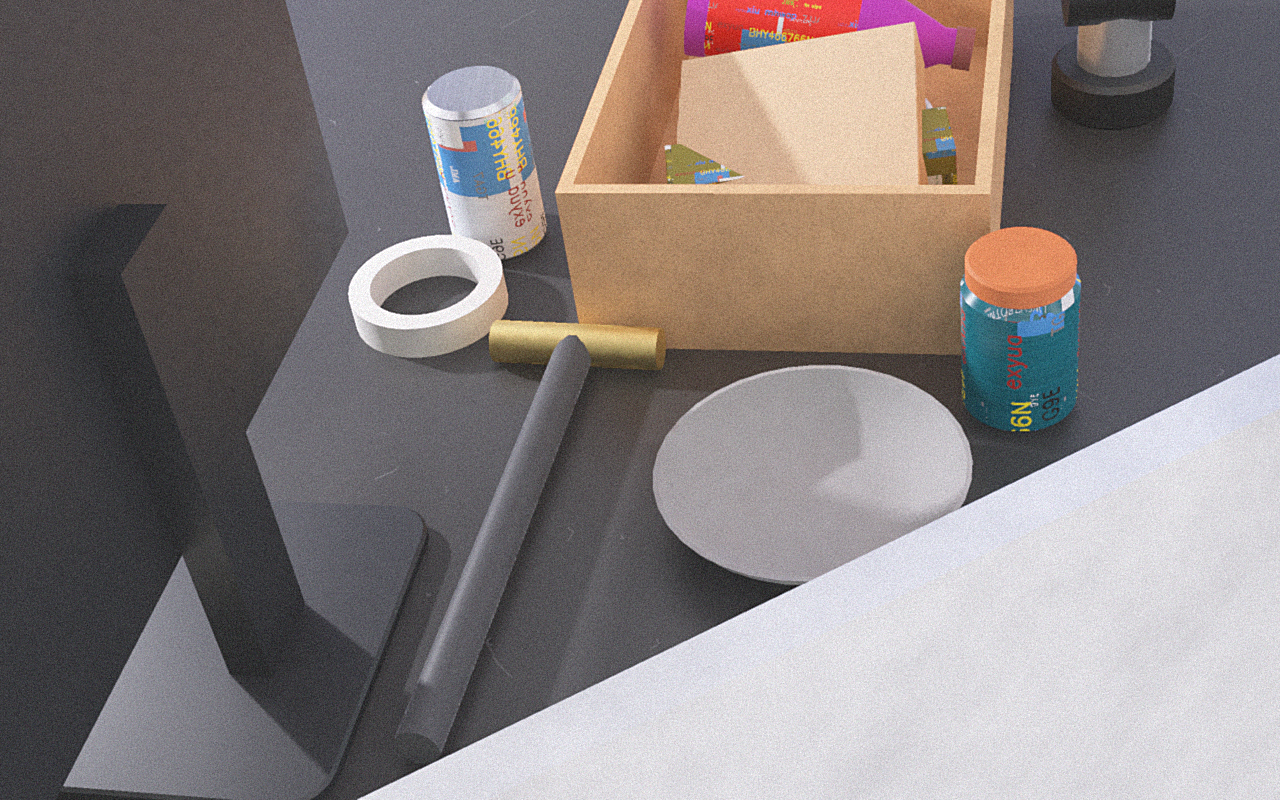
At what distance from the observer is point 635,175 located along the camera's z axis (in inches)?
50.77

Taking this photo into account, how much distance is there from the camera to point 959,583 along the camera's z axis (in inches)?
21.61

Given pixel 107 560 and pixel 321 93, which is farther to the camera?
pixel 321 93

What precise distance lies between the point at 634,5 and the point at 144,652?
565mm

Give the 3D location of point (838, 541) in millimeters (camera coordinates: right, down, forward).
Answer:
(111, 79, 1028)

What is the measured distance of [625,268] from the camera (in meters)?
1.15

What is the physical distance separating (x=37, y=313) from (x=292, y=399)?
0.39 meters

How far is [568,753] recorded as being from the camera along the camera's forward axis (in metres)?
0.51

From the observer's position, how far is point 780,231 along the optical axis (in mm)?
1109

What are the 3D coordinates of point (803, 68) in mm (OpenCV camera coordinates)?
(110, -224, 1245)

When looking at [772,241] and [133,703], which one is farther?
[772,241]

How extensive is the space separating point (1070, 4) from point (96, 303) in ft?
2.37

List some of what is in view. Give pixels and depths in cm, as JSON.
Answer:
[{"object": "jar", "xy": [1020, 329], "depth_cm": 102.7}, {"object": "hammer", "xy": [513, 505], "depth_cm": 105.3}]

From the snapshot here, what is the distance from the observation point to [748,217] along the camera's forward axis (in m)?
1.11

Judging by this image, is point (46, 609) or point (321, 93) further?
point (321, 93)

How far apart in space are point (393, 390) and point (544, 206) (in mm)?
214

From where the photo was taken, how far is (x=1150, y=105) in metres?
1.30

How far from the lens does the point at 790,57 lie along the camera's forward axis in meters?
1.25
